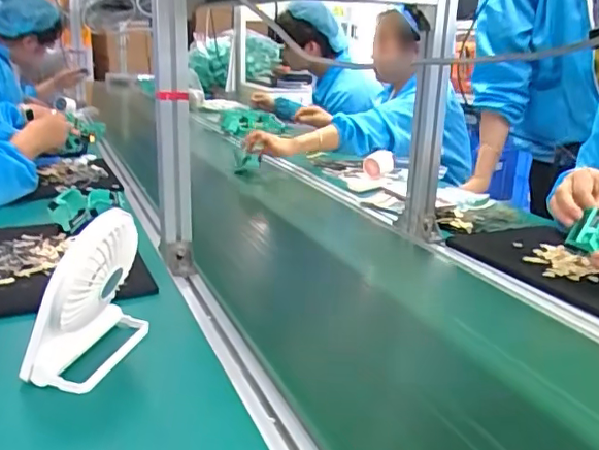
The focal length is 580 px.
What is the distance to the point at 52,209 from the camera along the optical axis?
0.975 metres

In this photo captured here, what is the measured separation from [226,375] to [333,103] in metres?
1.844

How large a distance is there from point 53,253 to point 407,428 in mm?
681

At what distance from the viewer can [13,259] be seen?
84.6 centimetres

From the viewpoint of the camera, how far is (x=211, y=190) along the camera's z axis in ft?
4.225

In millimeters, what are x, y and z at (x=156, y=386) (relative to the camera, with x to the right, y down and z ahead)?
(-147, 165, 590)

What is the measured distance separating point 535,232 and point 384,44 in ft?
3.289

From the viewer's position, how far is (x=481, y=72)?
1415 mm

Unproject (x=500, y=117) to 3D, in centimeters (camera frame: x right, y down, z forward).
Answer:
(52.8, -28.3, 154.1)

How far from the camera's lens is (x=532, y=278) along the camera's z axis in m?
0.865

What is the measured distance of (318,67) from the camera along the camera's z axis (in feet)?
8.802

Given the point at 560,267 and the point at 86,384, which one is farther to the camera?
the point at 560,267

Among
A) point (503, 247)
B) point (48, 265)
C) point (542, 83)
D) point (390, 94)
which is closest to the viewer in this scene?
point (48, 265)

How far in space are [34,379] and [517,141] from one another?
1.408 metres

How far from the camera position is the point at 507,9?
1460 mm

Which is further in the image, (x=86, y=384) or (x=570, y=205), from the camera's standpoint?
(x=570, y=205)

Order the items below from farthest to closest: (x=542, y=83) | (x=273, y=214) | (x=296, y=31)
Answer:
(x=296, y=31)
(x=542, y=83)
(x=273, y=214)

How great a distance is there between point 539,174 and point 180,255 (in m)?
1.189

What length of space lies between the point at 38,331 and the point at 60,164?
3.289 feet

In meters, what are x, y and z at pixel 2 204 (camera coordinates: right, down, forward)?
(-0.619, -0.042, 1.195)

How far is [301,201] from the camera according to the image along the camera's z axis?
1400 mm

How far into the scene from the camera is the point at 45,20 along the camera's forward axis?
2008 millimetres

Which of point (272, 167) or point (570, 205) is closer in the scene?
point (570, 205)
